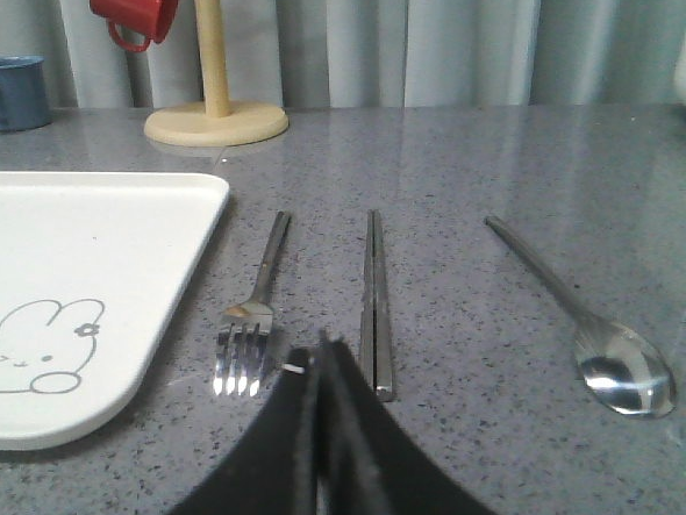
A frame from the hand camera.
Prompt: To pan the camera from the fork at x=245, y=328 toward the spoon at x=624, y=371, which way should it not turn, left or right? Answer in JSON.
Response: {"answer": "left"}

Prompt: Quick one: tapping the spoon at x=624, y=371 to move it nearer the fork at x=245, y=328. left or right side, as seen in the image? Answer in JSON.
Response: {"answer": "right"}

